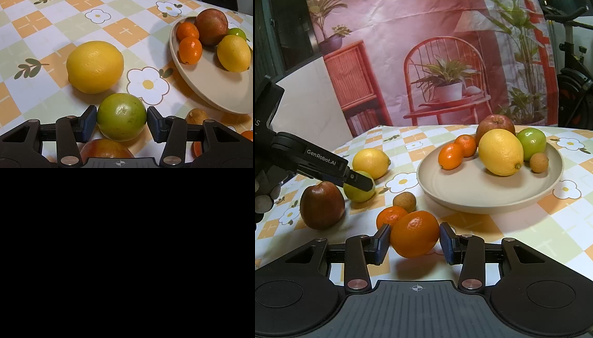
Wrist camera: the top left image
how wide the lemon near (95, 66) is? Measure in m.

0.058 meters.

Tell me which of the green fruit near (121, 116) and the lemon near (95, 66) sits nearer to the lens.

The green fruit.

